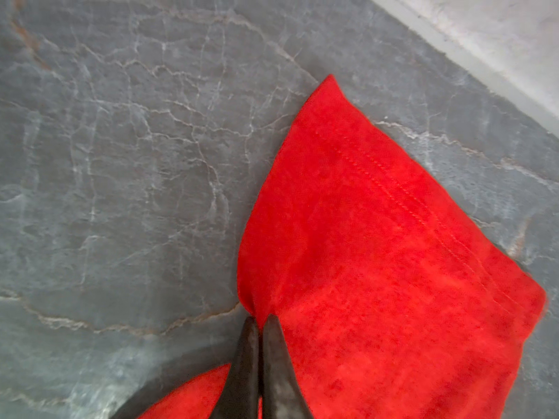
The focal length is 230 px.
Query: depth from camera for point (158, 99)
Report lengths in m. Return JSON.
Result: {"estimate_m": 0.089}
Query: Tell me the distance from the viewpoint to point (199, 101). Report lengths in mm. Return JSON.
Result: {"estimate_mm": 93}
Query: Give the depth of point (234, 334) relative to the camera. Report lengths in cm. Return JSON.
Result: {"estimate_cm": 10.0}
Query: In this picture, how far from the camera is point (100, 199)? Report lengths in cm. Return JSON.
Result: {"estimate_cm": 8.4}
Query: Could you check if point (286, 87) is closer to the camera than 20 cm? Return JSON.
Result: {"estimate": true}
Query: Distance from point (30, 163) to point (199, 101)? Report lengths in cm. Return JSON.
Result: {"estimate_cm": 6.4}
